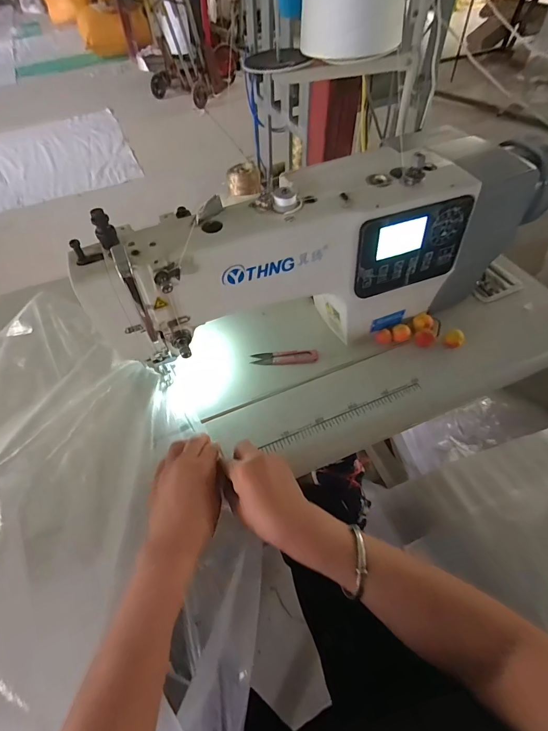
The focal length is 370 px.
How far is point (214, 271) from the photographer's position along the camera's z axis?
38.4cm

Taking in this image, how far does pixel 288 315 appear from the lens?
599mm

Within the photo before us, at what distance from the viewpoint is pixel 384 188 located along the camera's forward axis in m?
0.420

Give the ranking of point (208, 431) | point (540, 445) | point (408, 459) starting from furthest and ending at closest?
point (408, 459) → point (540, 445) → point (208, 431)

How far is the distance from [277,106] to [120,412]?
171.7 centimetres

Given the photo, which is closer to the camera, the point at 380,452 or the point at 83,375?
the point at 83,375

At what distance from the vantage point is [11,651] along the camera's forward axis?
333mm

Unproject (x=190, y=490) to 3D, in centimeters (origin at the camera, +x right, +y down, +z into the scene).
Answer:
(-8.7, 12.8, 37.5)

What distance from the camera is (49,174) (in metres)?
2.264

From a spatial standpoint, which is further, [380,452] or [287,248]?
[380,452]

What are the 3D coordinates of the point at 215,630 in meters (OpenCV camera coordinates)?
(-0.065, 0.286, 0.395)

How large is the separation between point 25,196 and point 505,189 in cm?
252.4

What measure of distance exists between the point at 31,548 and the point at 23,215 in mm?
2340

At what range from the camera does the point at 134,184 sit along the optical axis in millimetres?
2185

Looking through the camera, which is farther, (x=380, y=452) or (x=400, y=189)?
(x=380, y=452)

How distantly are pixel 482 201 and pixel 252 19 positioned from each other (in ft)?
5.455

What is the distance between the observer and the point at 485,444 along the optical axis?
0.870m

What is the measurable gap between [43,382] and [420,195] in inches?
20.85

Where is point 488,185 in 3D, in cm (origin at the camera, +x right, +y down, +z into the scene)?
(28.6, -24.1, 50.4)

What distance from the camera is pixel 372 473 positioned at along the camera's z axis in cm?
115.8

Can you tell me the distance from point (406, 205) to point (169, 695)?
0.604 meters

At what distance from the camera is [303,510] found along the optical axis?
0.372 metres

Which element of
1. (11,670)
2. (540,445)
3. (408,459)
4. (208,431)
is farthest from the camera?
(408,459)
